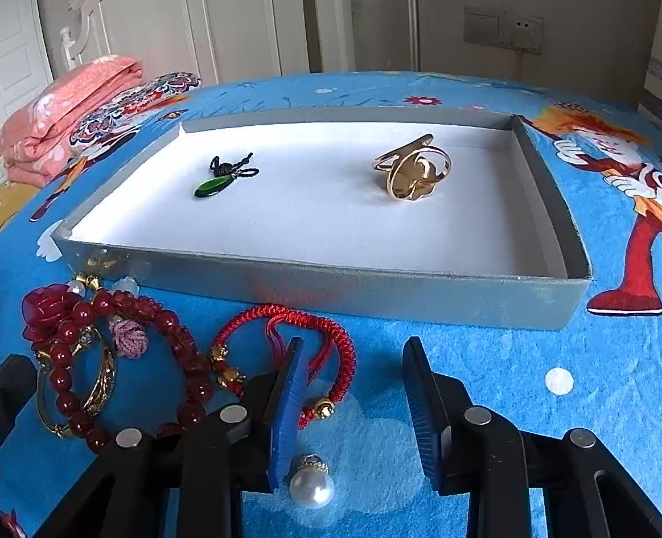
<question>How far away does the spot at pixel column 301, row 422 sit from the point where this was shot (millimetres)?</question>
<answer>approx. 114 mm</answer>
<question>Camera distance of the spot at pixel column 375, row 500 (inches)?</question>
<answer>approx. 3.7 in</answer>
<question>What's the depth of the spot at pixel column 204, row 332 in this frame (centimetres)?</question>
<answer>approx. 15.1 cm</answer>
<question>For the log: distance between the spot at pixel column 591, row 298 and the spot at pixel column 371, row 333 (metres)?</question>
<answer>approx. 0.108 m</answer>
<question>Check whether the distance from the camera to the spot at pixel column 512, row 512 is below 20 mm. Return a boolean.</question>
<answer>false</answer>
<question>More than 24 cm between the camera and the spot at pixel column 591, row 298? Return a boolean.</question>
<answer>false</answer>
